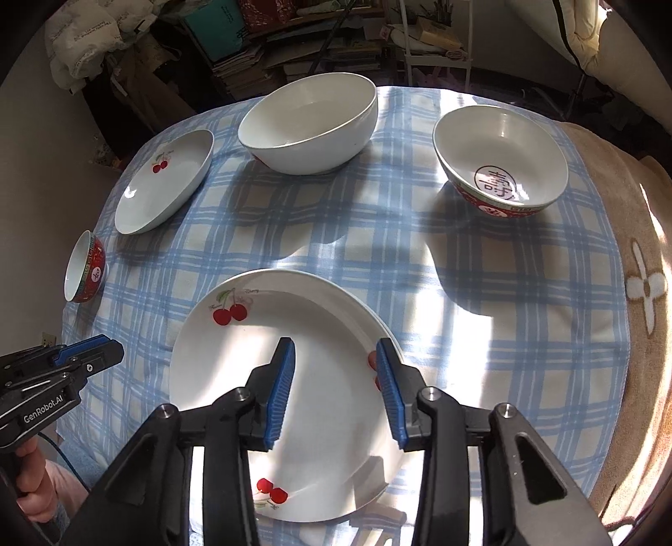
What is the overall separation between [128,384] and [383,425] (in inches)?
11.45

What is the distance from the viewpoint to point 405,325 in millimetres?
175

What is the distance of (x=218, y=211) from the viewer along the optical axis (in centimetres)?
24.4

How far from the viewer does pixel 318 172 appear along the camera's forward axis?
9.36 inches

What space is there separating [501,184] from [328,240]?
0.162m

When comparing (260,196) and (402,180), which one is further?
(260,196)

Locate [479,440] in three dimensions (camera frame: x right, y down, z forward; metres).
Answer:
(0.045, 0.051, 0.060)

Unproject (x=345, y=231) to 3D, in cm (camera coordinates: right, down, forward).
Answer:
(0.9, -3.8, 20.7)

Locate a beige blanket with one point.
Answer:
(630,261)

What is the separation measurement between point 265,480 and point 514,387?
0.199 m

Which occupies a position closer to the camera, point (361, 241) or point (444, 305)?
point (444, 305)

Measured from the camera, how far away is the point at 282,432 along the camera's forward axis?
0.541ft

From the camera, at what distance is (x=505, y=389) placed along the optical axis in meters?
0.142

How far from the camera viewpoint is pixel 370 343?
0.156 meters

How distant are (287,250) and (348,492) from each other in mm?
191

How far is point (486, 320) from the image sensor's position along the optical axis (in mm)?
161

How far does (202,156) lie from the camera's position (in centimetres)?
30.0

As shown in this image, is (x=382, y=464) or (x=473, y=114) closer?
(x=382, y=464)

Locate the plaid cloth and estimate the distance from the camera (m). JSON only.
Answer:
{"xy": [378, 235], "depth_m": 0.201}
